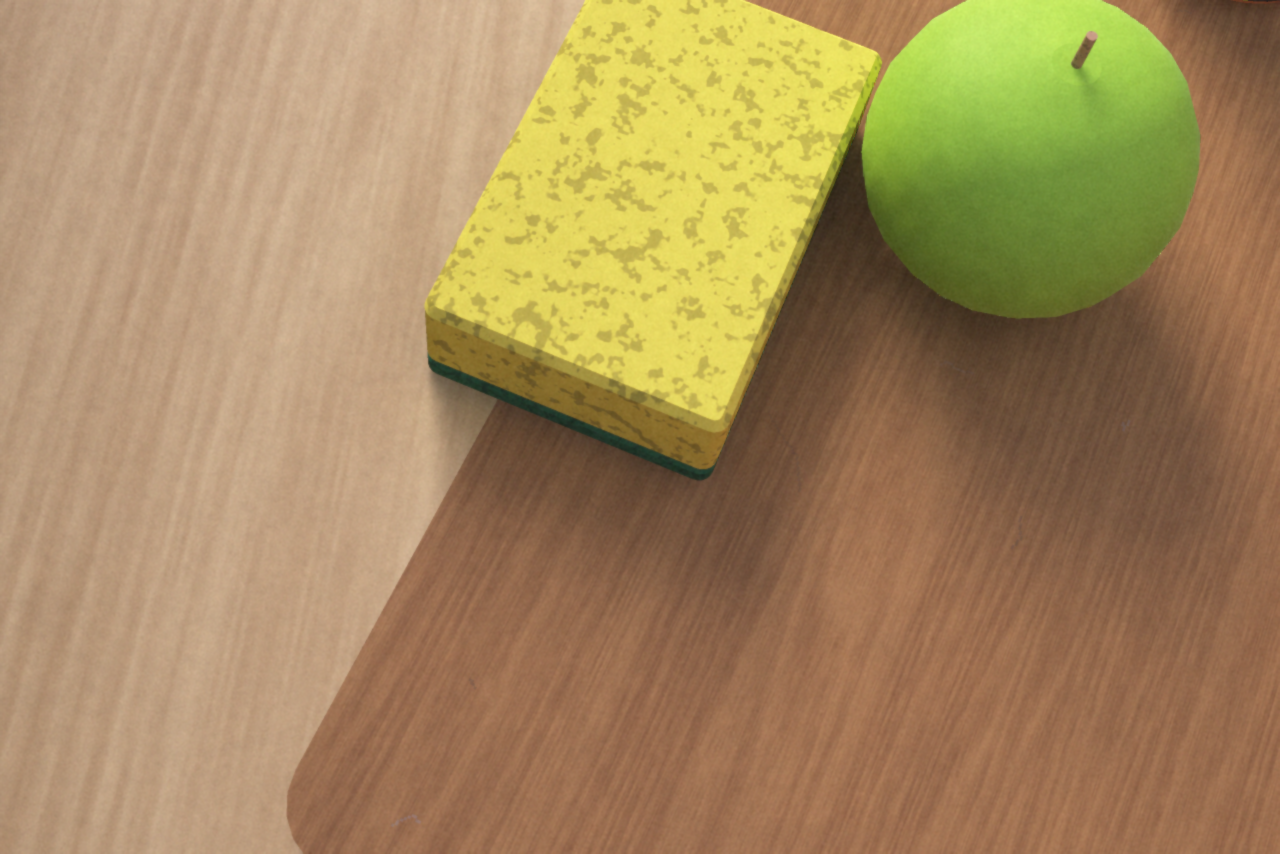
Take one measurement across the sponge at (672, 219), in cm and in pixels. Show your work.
True size ≈ 7.4 cm
Edge pixels: (506, 149), (797, 272)
Apparent size = sqrt((797 - 506)^2 + (272 - 149)^2) = 316 px
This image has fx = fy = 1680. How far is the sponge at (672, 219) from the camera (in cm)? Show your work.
Distance = focal length * true size / apparent size = 1680 * 7.4 / 316 = 39.3 cm
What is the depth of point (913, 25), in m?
0.456
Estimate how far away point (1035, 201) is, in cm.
36.4
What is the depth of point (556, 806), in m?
0.363
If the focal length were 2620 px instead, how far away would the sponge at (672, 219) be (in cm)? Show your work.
Distance = focal length * true size / apparent size = 2620 * 7.4 / 316 = 61.4 cm
